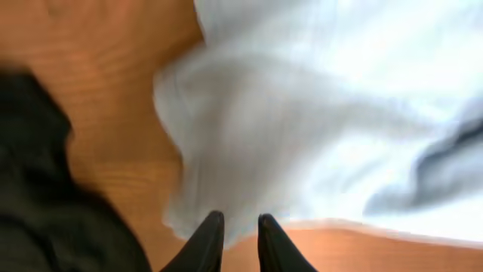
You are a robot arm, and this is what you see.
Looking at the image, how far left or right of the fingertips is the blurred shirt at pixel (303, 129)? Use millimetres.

46 mm to the right.

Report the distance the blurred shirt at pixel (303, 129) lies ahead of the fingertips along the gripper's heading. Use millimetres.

96 mm.

